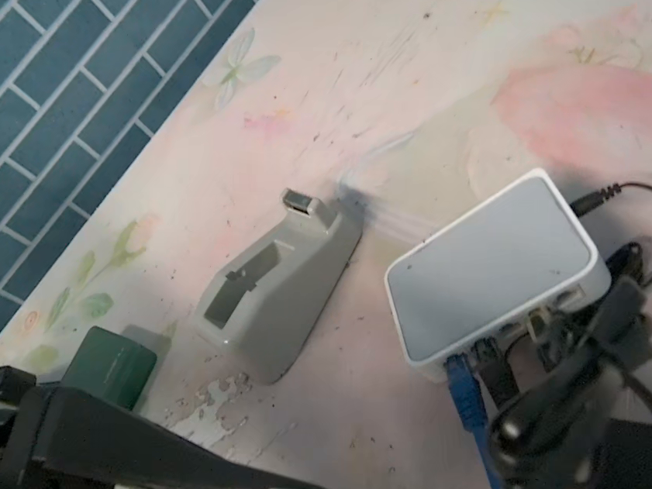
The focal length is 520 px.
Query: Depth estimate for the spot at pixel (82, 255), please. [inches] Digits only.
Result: 22.3
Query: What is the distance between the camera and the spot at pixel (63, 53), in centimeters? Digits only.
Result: 58.7
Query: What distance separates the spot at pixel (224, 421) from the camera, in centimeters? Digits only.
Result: 34.8
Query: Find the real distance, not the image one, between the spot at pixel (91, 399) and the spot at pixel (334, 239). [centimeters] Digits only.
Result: 21.8
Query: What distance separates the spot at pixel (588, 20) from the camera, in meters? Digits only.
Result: 0.360
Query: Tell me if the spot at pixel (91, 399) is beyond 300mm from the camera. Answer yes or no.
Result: No
